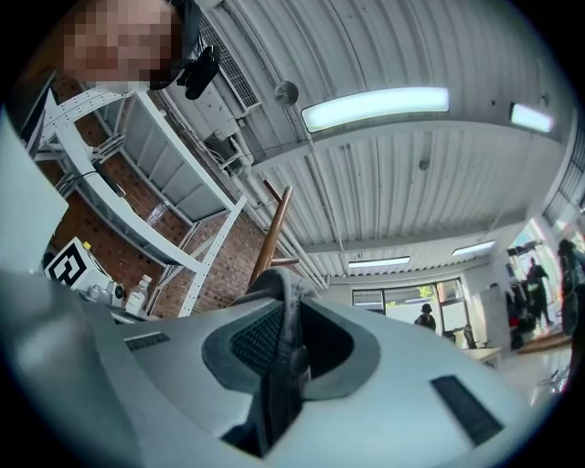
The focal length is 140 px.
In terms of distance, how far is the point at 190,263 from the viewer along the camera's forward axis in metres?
0.55

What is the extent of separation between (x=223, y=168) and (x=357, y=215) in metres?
1.99

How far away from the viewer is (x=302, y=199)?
81.38 inches

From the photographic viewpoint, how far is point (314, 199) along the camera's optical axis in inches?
79.97

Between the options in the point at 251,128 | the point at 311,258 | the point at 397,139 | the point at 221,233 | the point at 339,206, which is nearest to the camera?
the point at 221,233

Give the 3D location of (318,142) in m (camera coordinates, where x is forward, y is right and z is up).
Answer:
(1.173, 0.233, 0.855)

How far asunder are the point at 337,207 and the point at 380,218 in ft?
2.44

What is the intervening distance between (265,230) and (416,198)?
2319mm

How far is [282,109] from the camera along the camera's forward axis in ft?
3.77

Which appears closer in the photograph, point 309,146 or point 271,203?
point 309,146

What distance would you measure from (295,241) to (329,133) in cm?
158.0

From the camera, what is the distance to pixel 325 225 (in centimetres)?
242.9

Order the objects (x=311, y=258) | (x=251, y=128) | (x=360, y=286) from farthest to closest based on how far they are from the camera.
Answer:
1. (x=360, y=286)
2. (x=311, y=258)
3. (x=251, y=128)

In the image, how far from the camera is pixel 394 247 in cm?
217.7

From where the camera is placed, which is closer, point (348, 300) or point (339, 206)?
point (339, 206)

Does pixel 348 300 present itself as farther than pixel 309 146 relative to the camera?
Yes

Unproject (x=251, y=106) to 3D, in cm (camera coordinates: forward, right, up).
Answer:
(93.1, -36.9, 109.4)

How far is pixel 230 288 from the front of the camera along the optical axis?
1486 mm

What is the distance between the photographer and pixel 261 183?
1.92 metres

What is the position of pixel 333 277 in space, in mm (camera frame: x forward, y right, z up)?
(4165, 1238, -1454)

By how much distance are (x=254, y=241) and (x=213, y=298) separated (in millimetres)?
969

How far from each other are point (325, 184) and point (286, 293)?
1.56 m

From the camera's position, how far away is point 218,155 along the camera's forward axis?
1357 millimetres
